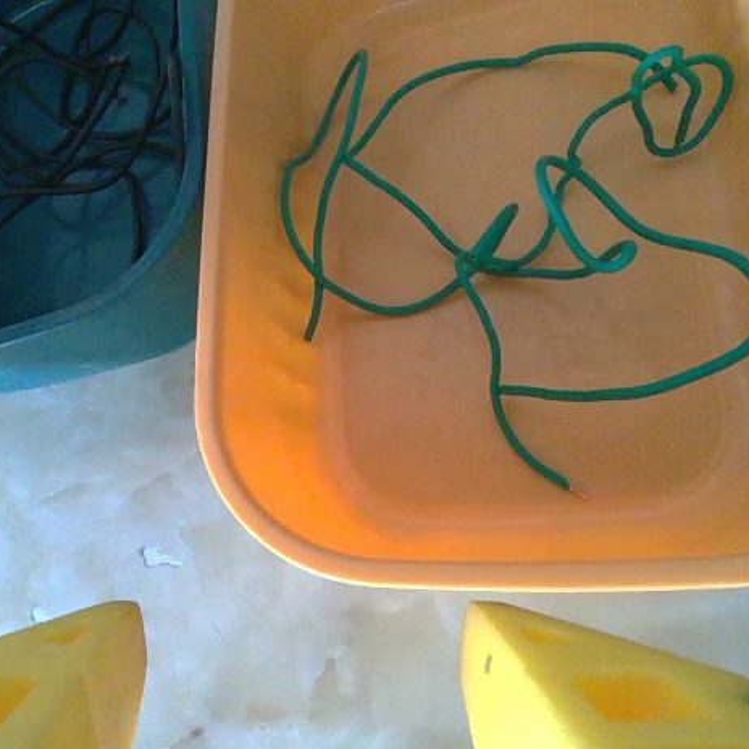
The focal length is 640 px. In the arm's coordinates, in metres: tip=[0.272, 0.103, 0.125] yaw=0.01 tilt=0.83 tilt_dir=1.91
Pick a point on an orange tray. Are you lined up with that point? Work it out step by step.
Orange tray: at (267, 485)
Where the gripper would land if lowered vertically: (424, 620)
Offset right in the image: about -0.032 m
Offset up in the image: about 0.035 m
Image right, in the arm's axes = (cos(yaw), sin(yaw)) = (cos(0.01), sin(0.01)) = (1.000, 0.010)
Image up, in the arm's axes = (-sin(yaw), cos(yaw)) = (-0.010, 1.000)
Move = offset right * image right + offset up * image up = -0.032 * (1.000, 0.010) + 0.035 * (-0.010, 1.000) = (-0.032, 0.035) m
Target = tip + move = (0.272, 0.103) + (-0.032, 0.035) = (0.240, 0.138) m
Distance to move = sqrt((-0.032)^2 + 0.035^2) = 0.047 m
Lined up (within 0.02 m)? 0.047 >= 0.02, so no
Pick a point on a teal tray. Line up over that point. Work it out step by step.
Teal tray: at (25, 347)
Where the gripper would land if lowered vertically: (424, 620)
Offset right in the image: about -0.114 m
Offset up in the image: about 0.084 m
Image right, in the arm's axes = (cos(yaw), sin(yaw)) = (cos(0.01), sin(0.01)) = (1.000, 0.010)
Image up, in the arm's axes = (-sin(yaw), cos(yaw)) = (-0.010, 1.000)
Move = offset right * image right + offset up * image up = -0.114 * (1.000, 0.010) + 0.084 * (-0.010, 1.000) = (-0.115, 0.083) m
Target = tip + move = (0.272, 0.103) + (-0.115, 0.083) = (0.157, 0.186) m
Distance to move = sqrt((-0.115)^2 + 0.083^2) = 0.142 m
Lined up already (within 0.02 m)? 0.142 >= 0.02, so no
